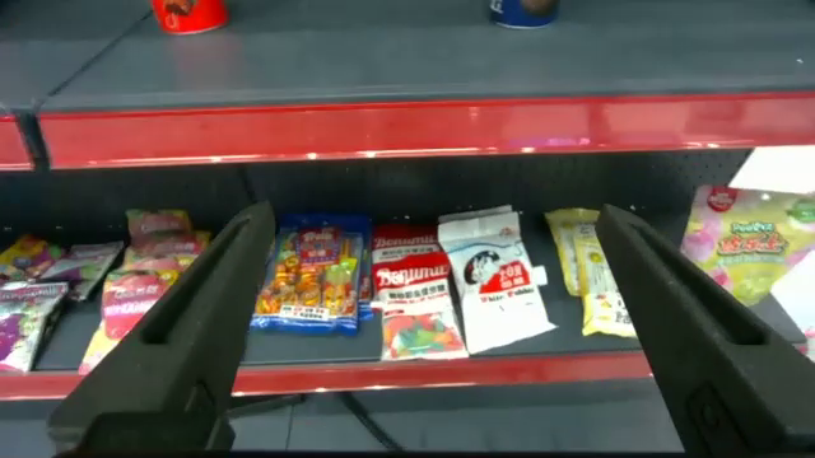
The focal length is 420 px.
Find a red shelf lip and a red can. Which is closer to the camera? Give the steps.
Red shelf lip: at (703, 121), depth ≈ 30.8 cm
Red can: at (176, 19), depth ≈ 40.1 cm
Comparison: 30.8 < 40.1
Closer: red shelf lip
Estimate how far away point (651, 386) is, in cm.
98.0
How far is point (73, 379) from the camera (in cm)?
61.1
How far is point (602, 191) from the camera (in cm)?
76.9
